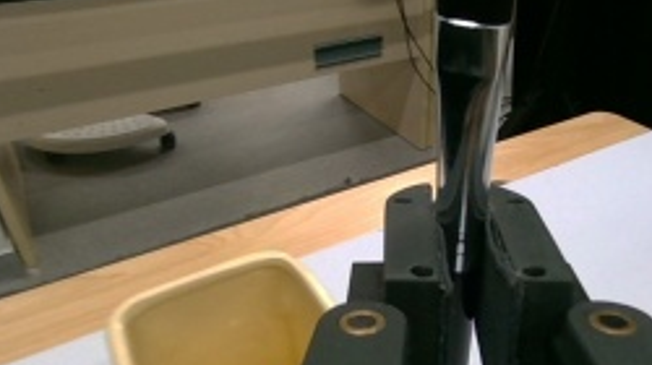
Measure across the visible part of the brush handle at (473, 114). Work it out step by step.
Actual size ≈ 3.8 cm
Edges: (473, 24), (473, 262)
Size in the image = 262 − 24 = 238 px
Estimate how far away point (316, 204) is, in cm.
52.5
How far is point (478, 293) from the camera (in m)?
0.095
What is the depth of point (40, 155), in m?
1.792
